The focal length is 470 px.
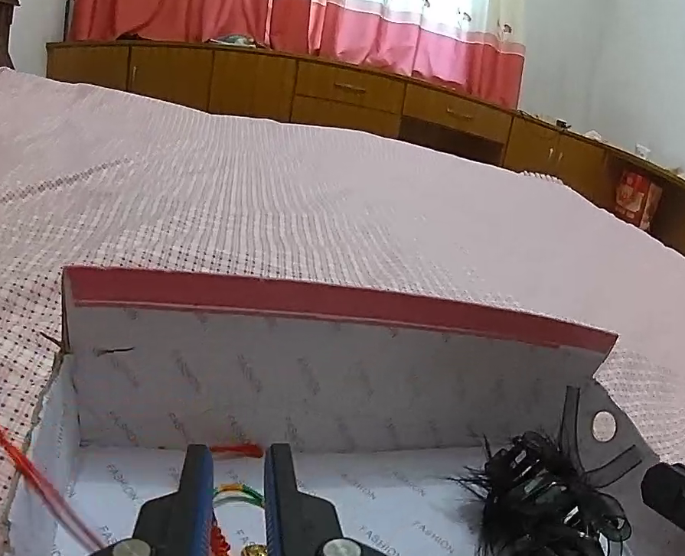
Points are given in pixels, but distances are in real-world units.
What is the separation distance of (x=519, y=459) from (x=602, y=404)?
0.295 ft

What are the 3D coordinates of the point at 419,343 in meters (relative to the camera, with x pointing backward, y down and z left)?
(-0.199, 0.027, -0.034)

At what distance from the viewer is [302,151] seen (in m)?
0.826

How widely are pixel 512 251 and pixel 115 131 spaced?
653 millimetres

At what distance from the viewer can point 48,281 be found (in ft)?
0.832

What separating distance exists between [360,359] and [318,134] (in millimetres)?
898

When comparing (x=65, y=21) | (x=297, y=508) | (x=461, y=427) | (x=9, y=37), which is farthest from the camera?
(x=65, y=21)

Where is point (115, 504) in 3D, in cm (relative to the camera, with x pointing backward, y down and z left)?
(-14.9, 8.6, 8.5)

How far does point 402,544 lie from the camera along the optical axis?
172 millimetres

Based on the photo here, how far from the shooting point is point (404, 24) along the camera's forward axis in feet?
7.314

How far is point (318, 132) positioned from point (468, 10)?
186.4cm

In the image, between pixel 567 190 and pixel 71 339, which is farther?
pixel 567 190

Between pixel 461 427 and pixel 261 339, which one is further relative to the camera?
pixel 461 427

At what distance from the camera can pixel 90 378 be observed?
0.162 meters

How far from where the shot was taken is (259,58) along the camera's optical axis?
1884mm

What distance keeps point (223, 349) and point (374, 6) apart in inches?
97.69

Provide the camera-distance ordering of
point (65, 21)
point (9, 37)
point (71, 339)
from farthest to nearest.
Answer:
point (65, 21) > point (9, 37) > point (71, 339)

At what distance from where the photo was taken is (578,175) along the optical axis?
2123 millimetres

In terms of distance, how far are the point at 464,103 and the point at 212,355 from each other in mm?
2224

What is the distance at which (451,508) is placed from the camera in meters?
0.196

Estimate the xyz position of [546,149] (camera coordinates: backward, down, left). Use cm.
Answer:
(-215.0, -66.3, -104.9)

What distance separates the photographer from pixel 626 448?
8.43 inches

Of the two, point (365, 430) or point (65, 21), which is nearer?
point (365, 430)
